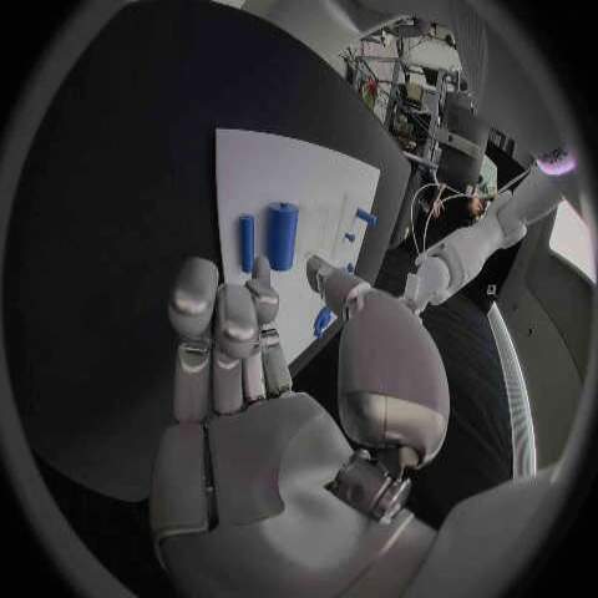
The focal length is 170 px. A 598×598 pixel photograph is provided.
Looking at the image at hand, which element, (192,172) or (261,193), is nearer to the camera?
(192,172)

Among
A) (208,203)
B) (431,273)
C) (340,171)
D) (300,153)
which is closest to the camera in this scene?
(208,203)

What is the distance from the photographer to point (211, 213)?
0.131m

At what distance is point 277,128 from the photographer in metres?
0.131

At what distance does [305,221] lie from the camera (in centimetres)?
21.9

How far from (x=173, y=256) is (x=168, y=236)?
0.051ft

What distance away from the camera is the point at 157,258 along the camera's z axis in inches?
4.35

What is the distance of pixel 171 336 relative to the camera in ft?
0.492

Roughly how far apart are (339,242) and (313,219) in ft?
0.309

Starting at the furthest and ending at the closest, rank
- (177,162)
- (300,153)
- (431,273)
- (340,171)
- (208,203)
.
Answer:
(431,273) → (340,171) → (300,153) → (208,203) → (177,162)

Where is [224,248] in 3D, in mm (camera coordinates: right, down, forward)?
(-68, -39, 151)

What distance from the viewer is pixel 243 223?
13.9 cm

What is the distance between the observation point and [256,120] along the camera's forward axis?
0.114 m

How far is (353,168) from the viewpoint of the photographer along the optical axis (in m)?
0.242

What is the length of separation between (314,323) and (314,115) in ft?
1.102

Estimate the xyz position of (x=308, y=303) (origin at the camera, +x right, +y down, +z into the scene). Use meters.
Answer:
(0.027, 0.008, 0.329)

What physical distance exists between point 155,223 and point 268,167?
0.110 meters

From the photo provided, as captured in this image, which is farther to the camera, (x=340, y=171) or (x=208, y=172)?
(x=340, y=171)

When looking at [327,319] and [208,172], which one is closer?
[208,172]

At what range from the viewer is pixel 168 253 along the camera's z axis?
0.117 m

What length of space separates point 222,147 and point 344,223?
0.768 feet

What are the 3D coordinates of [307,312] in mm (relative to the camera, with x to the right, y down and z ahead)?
(25, 22, 345)

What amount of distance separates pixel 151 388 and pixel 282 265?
206 millimetres
